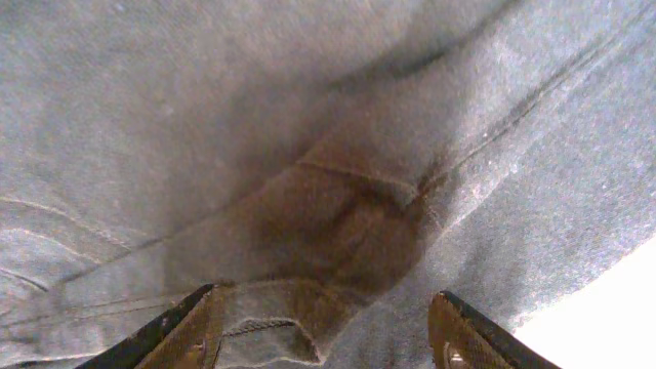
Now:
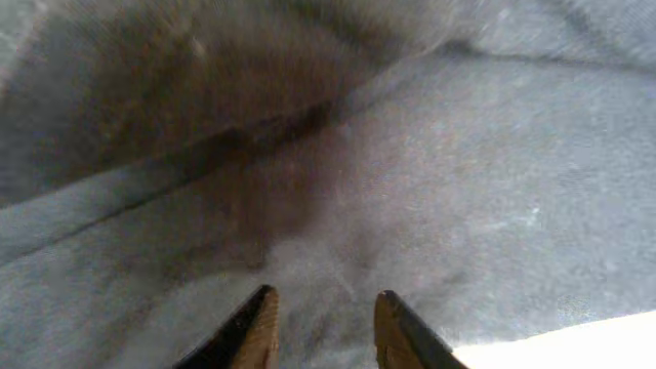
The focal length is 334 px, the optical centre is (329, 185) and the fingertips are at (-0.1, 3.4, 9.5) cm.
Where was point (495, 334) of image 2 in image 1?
[552, 290]
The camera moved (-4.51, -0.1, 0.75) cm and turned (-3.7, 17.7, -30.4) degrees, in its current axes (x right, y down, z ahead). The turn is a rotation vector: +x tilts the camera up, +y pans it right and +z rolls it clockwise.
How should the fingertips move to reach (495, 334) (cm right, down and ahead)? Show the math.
Same point in image 1: (552, 290)
Lens distortion: small
Without the rotation = (552, 290) rotated by (3.7, -17.7, 30.4) degrees = (362, 318)
Parallax in x = 362 - 495 = -133 px
Pixels from centre = 362 - 329 = 33 px
Depth = (focal length * move right - pixels from centre * move ahead) / parallax = (334 * (-4.51) - 33 * 0.75) / (-133) = (-1506.34 - 24.75) / (-133) = -1531.09 / (-133) = 11.5 cm
Right of the camera = (x - centre x) * depth / focal length = (495 - 329) * 11.5 / 334 = 5.7 cm
Down from the camera = (y - centre y) * depth / focal length = (334 - 185) * 11.5 / 334 = 5.1 cm
From the fingertips = (right, down, depth) - fingertips = (5.7, 5.1, 11.5) - (-0.1, 3.4, 9.5) = (5.8, 1.7, 2.0) cm
Would closing now pinch that exact spot? no
